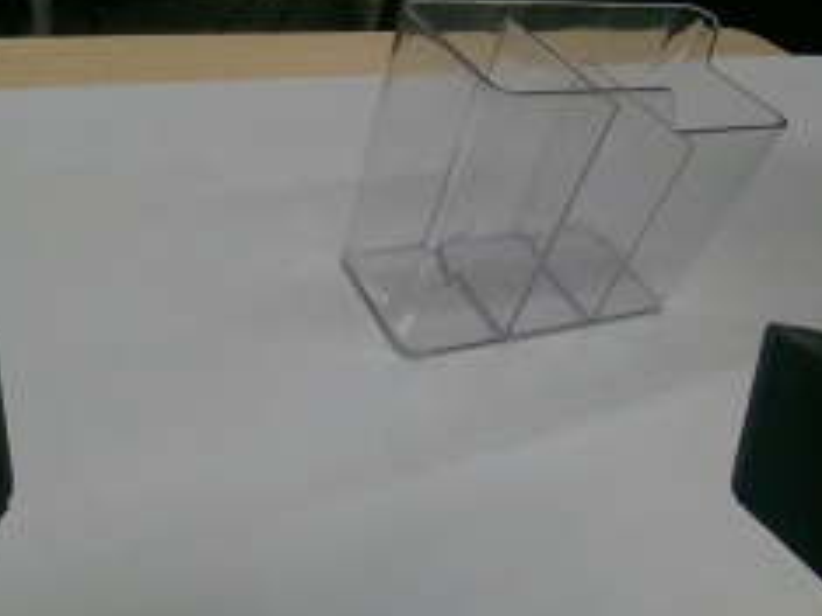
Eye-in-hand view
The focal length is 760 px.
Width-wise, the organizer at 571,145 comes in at 13.2 cm.
